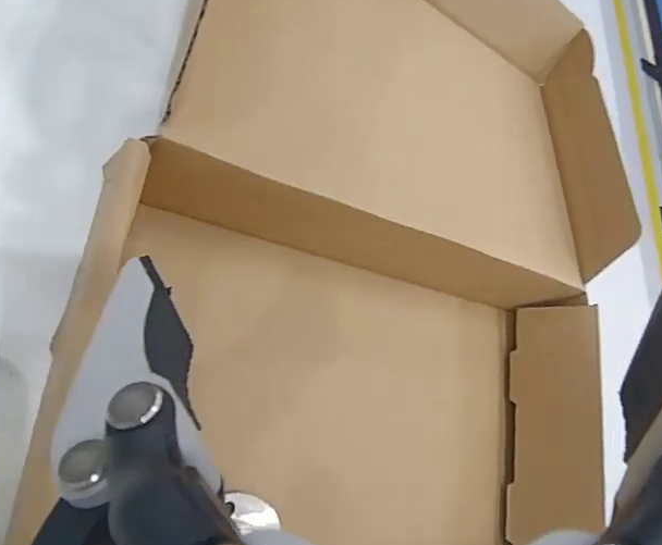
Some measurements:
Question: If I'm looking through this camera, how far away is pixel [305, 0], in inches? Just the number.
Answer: 11.0

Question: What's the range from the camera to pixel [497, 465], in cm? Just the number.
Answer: 36.4

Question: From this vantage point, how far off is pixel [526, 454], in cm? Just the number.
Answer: 36.3

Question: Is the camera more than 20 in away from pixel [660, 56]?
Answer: Yep.

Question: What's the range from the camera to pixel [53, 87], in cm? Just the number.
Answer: 26.2

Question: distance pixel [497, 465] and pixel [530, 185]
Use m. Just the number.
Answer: 0.195

